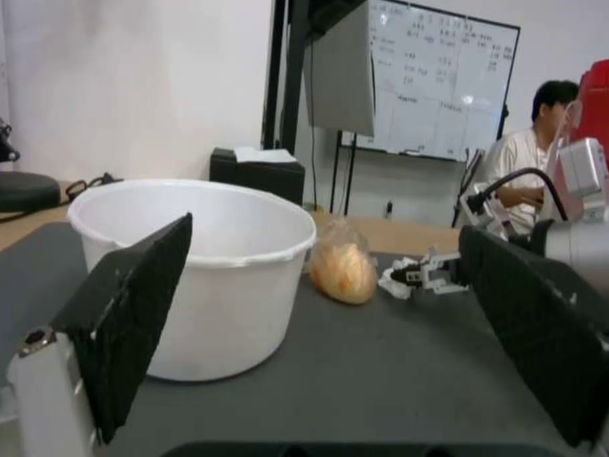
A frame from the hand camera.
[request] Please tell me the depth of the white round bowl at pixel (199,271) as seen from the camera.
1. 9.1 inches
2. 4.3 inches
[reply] 1.
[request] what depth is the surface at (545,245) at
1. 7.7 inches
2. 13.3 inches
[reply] 2.
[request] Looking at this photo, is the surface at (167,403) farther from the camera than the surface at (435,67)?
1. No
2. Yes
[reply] 1.
